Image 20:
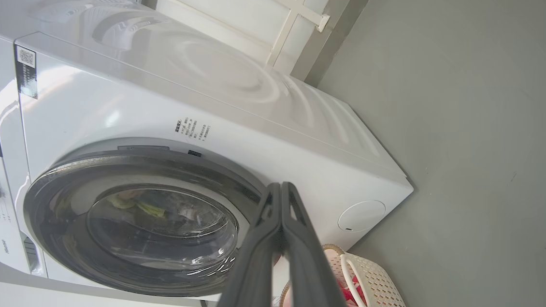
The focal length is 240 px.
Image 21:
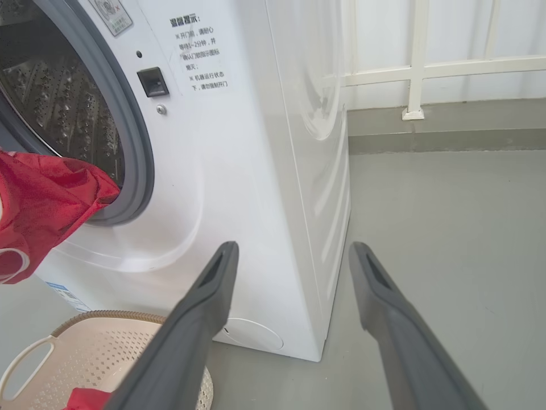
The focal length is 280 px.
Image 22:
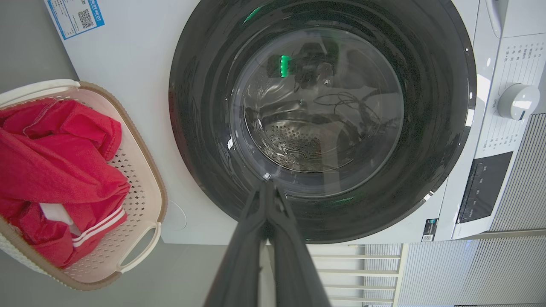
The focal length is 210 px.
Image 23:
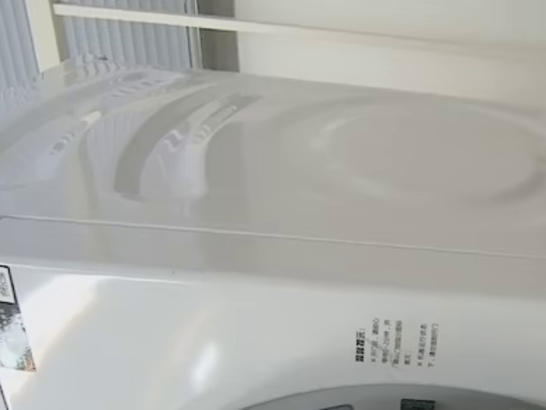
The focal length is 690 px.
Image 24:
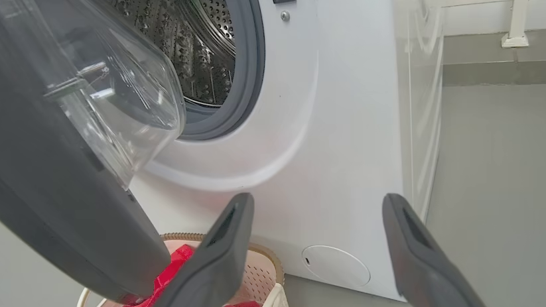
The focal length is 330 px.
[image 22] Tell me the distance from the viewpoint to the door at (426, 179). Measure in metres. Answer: 0.312 meters
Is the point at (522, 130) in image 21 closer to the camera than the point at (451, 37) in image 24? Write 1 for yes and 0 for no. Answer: 1
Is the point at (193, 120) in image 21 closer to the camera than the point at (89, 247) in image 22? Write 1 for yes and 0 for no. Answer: 1
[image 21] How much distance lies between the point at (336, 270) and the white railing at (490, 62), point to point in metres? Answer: 0.751 meters
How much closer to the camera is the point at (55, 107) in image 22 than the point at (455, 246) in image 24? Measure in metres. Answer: 0.206 meters
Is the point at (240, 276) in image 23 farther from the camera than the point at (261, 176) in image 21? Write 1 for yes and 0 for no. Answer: 1
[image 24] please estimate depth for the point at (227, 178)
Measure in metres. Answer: 0.453 meters
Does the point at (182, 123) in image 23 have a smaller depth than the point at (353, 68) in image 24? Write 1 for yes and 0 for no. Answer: 0
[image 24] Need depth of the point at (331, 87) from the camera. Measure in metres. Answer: 0.276 meters
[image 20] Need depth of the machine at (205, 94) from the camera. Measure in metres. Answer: 0.363 meters
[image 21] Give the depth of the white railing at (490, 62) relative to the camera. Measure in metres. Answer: 0.727 meters
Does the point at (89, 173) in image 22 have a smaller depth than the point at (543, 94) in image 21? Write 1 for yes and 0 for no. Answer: 1
